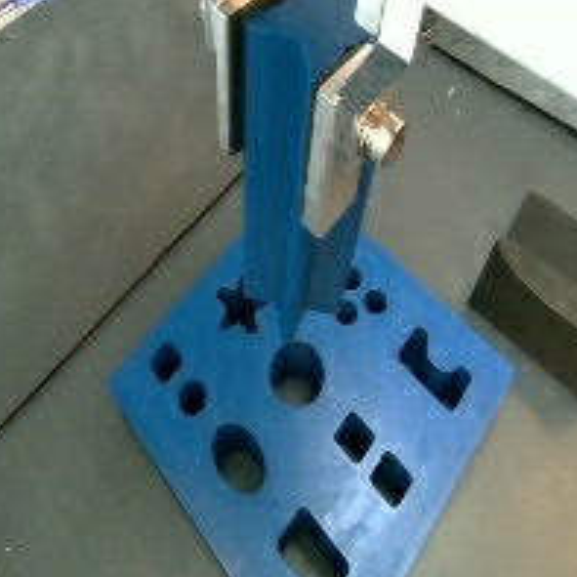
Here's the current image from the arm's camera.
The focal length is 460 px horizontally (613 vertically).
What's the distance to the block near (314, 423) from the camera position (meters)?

Maybe 0.351m.

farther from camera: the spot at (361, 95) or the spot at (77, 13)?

Looks like the spot at (77, 13).

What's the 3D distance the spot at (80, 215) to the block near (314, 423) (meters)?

I get 0.257m.

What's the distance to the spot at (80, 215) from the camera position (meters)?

0.415m, roughly.

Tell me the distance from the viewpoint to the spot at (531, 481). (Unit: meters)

Somewhere near 0.387m.

